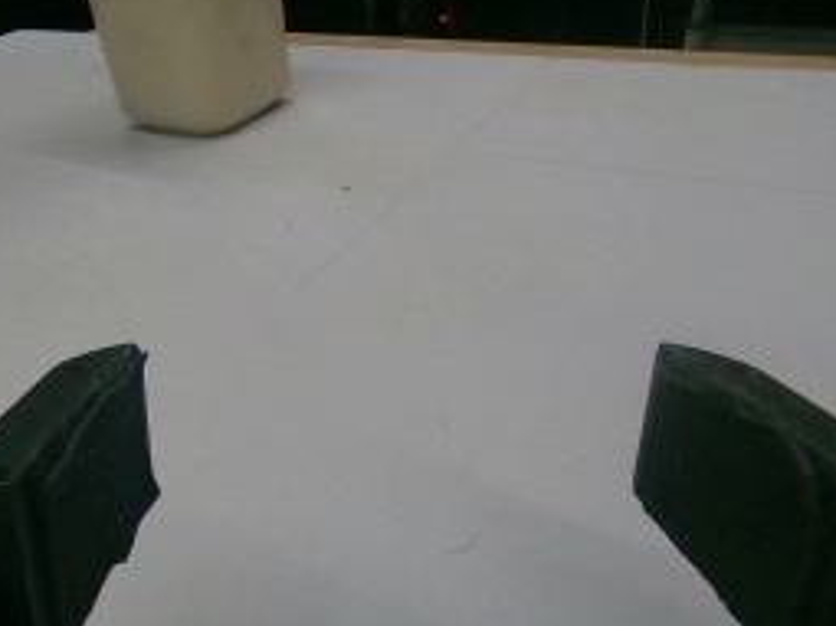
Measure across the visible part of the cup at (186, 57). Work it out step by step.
Real size ≈ 9.6 cm
Edges: (106, 57), (286, 57)
Apparent size = 286 - 106 = 180 px
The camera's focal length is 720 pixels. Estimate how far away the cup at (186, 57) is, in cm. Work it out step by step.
Distance from the camera = focal length · real size / apparent size = 720 · 9.6 / 180 = 38.4 cm
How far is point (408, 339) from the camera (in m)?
0.227
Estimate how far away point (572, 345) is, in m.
0.216
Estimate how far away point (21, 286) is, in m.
0.277
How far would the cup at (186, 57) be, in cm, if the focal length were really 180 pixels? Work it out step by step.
Distance from the camera = focal length · real size / apparent size = 180 · 9.6 / 180 = 9.6 cm
